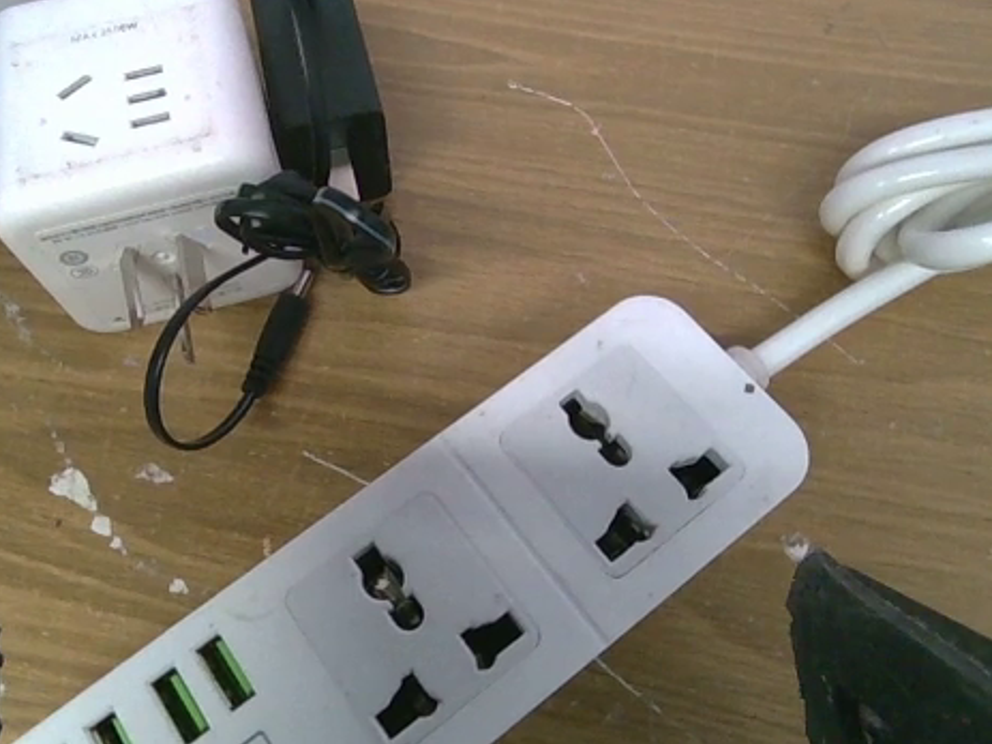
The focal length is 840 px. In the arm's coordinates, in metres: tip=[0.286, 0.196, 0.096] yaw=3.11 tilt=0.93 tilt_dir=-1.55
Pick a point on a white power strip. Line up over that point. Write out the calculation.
White power strip: pixel (298, 712)
Spot straight below the gripper: (417, 669)
Error right in the image ≈ -0.021 m
Error up in the image ≈ -0.007 m
Image right, in the arm's axes = (cos(yaw), sin(yaw)) = (cos(3.11), sin(3.11)) = (-1.000, 0.032)
Image up, in the arm's axes = (-sin(yaw), cos(yaw)) = (-0.032, -1.000)
Move = error right × image right + error up × image up = -0.021 × (-1.000, 0.032) + (-0.007) × (-0.032, -1.000) = (0.021, 0.006) m
New position = tip + move = (0.286, 0.196) + (0.021, 0.006) = (0.307, 0.202) m
Length of the move = √(0.021² + 0.006²) = 0.022 m
Lined up before the move (within 0.02 m)? 0.022 ≥ 0.02, so no
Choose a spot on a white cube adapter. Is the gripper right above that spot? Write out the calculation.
White cube adapter: pixel (127, 123)
Spot straight below the gripper: (417, 669)
Error right in the image ≈ -0.054 m
Error up in the image ≈ 0.098 m
Image right, in the arm's axes = (cos(yaw), sin(yaw)) = (cos(3.11), sin(3.11)) = (-1.000, 0.032)
Image up, in the arm's axes = (-sin(yaw), cos(yaw)) = (-0.032, -1.000)
Move = error right × image right + error up × image up = -0.054 × (-1.000, 0.032) + 0.098 × (-0.032, -1.000) = (0.051, -0.100) m
New position = tip + move = (0.286, 0.196) + (0.051, -0.100) = (0.337, 0.096) m
Length of the move = √(0.051² + (-0.100)²) = 0.112 m
Lined up (within 0.02 m)? 0.112 ≥ 0.02, so no
